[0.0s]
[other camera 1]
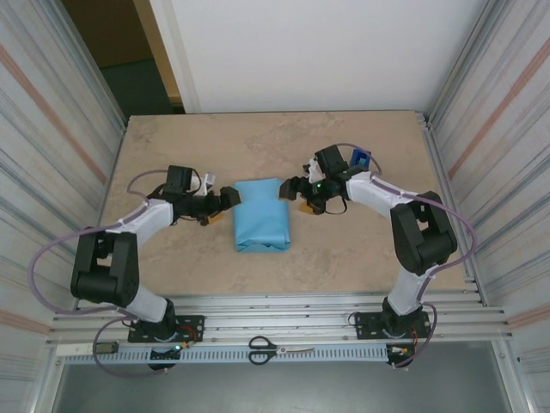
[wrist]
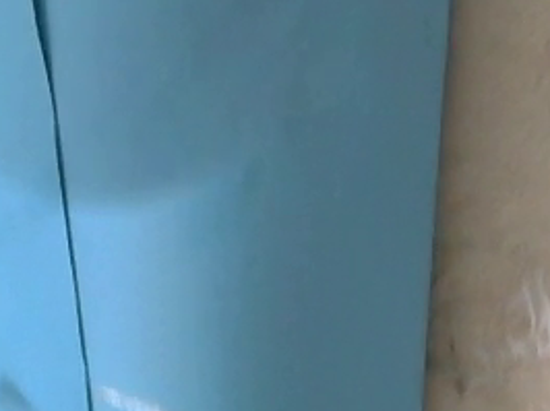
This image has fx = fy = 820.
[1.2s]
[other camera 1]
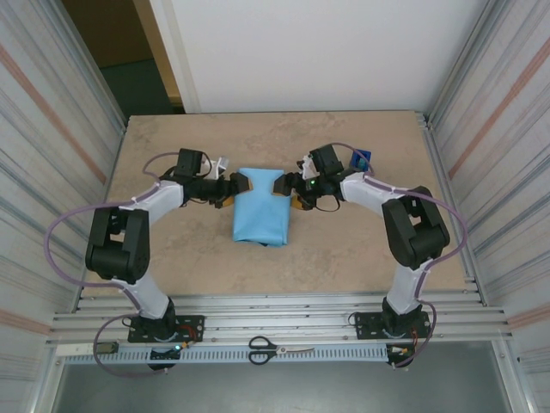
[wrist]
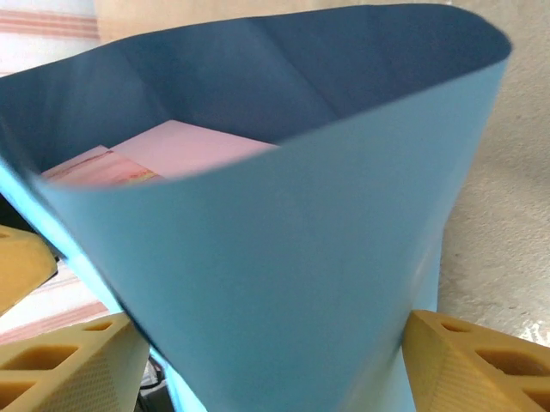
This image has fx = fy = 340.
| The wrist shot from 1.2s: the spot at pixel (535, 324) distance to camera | 123 mm. |
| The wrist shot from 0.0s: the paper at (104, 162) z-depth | 110 mm. |
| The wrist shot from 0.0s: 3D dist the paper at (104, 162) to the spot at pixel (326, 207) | 34 mm. |
